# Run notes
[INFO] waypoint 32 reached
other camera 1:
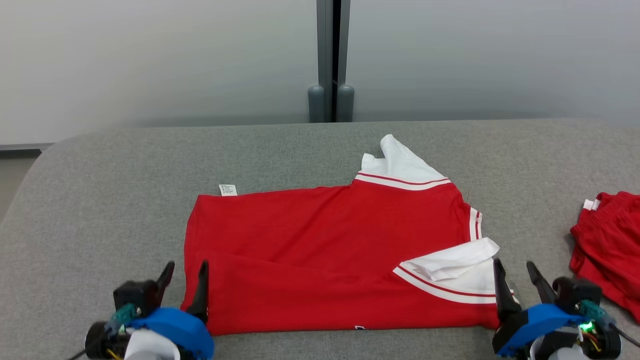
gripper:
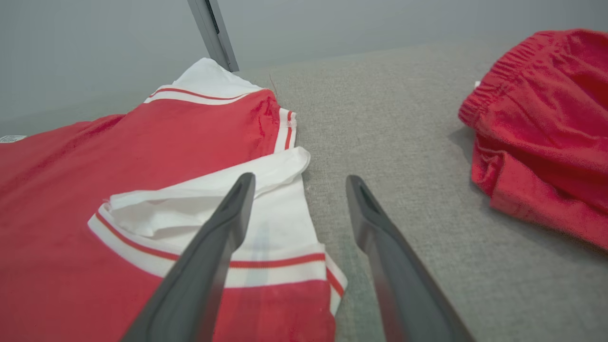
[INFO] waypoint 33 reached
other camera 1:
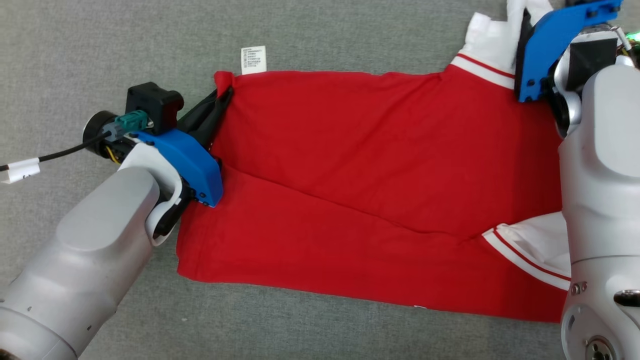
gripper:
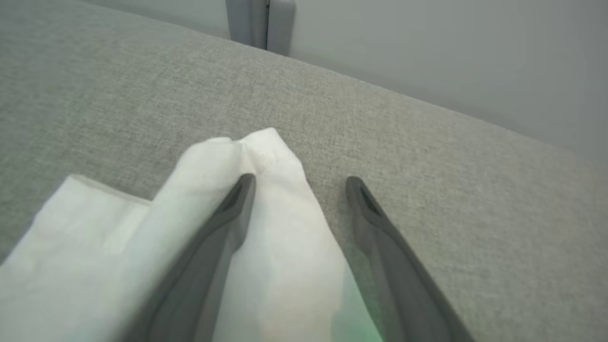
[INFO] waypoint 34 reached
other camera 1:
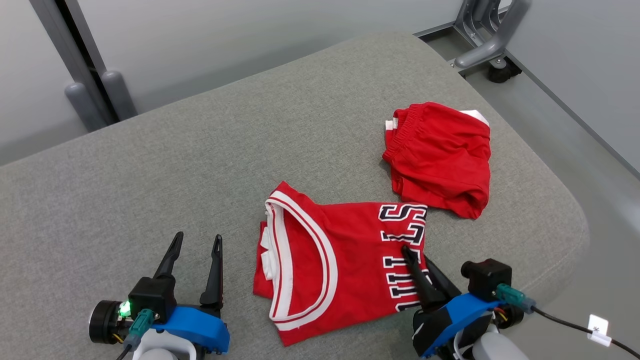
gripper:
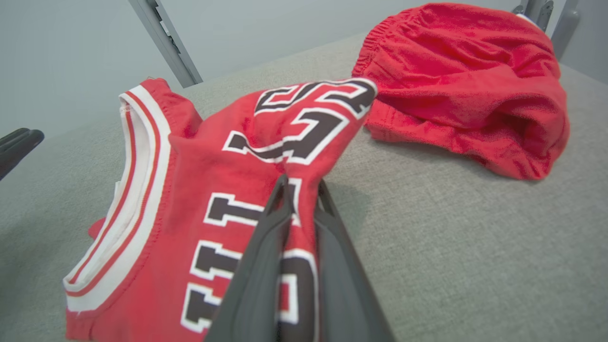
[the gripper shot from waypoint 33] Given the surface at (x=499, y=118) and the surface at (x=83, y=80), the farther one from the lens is the surface at (x=499, y=118).
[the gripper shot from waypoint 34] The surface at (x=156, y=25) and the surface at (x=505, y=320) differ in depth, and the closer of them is the surface at (x=505, y=320).
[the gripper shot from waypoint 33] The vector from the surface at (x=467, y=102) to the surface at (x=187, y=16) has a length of 50.9 cm.
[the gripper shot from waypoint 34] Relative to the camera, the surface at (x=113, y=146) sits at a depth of 28.5 cm.
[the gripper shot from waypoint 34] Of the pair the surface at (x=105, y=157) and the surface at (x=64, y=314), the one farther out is the surface at (x=105, y=157).
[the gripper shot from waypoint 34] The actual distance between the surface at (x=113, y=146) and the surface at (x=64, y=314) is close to 20.3 cm.
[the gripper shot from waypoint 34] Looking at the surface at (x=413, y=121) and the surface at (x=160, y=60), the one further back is the surface at (x=160, y=60).
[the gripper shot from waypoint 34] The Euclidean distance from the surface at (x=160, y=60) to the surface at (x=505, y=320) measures 79.3 cm.
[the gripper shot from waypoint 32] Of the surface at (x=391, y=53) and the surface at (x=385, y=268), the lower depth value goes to the surface at (x=385, y=268).
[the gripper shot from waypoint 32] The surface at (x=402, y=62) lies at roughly 29.0 cm from the camera.
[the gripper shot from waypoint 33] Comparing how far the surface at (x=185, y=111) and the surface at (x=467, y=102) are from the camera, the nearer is the surface at (x=185, y=111).
